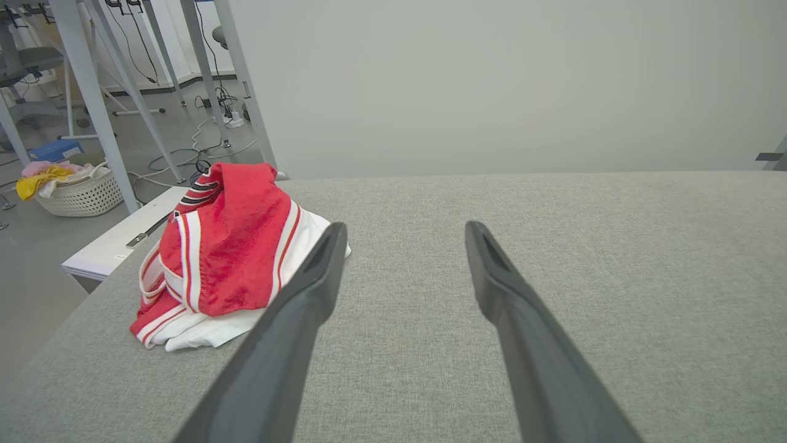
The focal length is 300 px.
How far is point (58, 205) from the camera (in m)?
0.979
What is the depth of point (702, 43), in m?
0.508
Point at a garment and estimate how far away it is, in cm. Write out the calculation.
Location: (227, 252)
Edges: (150, 348), (276, 186)
Size in the image = √((276 - 150)² + (348 - 186)²) = 205 px
True size ≈ 17.1 cm
Distance from the camera = focal length · true size / size in the image = 300 · 17.1 / 205 = 25.0 cm
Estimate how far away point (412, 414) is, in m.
0.194
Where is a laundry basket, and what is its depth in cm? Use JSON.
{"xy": [77, 190], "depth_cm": 96.4}
